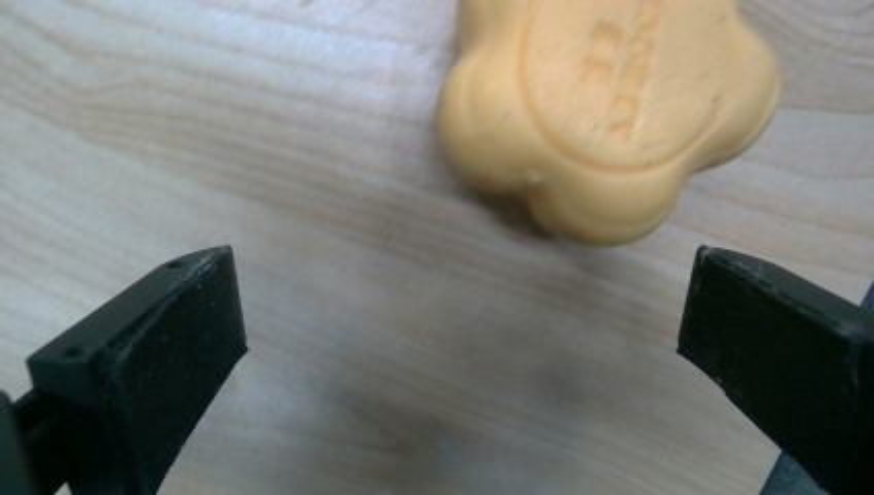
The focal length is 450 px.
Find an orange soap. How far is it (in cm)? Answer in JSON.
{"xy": [607, 110], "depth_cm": 7.8}
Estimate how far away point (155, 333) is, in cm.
6.2
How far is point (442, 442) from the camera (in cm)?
12.3
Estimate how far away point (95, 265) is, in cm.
11.3
